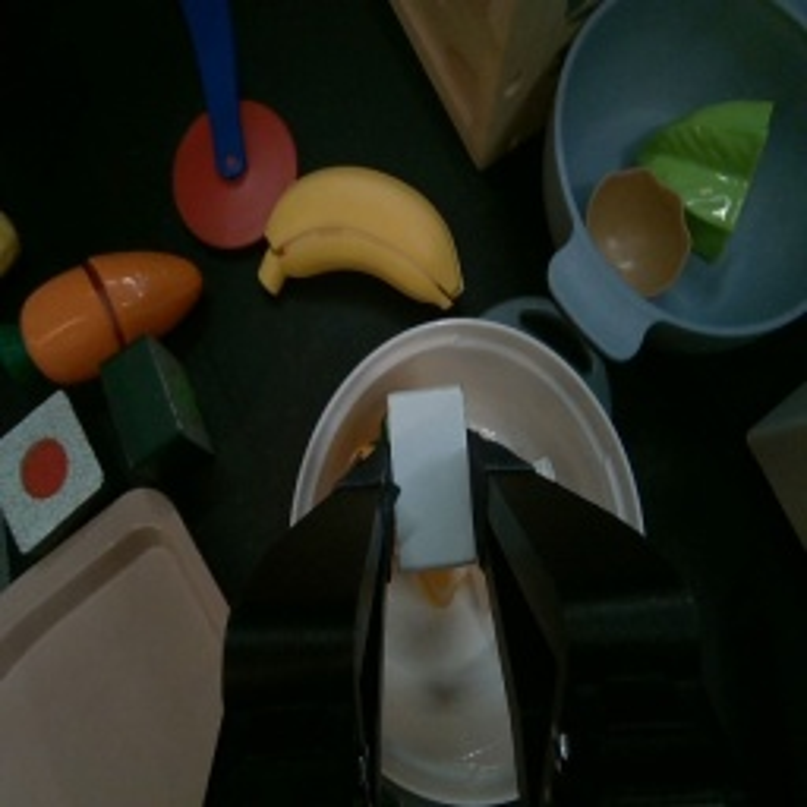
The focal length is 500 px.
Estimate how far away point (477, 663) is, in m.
0.204
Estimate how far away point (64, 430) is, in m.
0.210
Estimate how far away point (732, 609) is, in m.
0.220
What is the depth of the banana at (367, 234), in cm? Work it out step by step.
Actual size ≈ 8.6 cm
Opposite edges: (266, 227), (451, 241)
Size in pixels = √((451 − 266)² + (241 − 227)²) = 186 px
Distance from the camera = focal length × actual size / size in pixels = 500 × 8.6 / 186 = 23.1 cm
